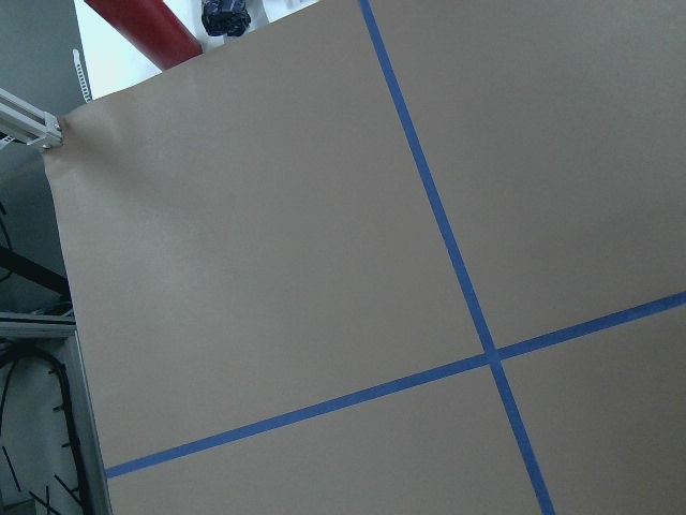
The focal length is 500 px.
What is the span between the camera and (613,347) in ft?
1.361

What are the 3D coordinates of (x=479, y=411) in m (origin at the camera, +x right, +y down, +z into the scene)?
(0.118, 0.130, 0.431)

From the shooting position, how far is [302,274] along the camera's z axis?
1.599 ft

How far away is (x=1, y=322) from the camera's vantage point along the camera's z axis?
1.141m

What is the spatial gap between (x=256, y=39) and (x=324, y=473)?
0.449 meters

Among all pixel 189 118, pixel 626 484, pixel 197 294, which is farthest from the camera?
pixel 189 118

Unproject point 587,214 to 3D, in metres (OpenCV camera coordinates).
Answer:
(0.214, -0.041, 0.436)

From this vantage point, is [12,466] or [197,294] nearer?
[197,294]

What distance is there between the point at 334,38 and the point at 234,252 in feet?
0.807

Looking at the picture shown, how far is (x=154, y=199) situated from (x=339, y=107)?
220mm

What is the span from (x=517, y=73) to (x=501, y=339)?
0.249 m

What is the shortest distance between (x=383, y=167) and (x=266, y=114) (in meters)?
0.141

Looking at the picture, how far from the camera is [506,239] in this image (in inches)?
17.65

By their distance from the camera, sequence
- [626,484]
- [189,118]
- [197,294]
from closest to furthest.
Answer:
[626,484] → [197,294] → [189,118]

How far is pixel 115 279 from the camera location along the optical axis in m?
0.534

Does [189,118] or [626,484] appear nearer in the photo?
[626,484]

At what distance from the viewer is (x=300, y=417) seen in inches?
18.36

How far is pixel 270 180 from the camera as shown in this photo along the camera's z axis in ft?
1.676

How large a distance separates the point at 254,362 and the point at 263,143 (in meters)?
0.224

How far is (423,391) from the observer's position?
44.4cm

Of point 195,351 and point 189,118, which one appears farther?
point 189,118

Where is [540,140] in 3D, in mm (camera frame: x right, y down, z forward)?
(180, -110, 455)

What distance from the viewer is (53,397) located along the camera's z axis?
1.345 metres
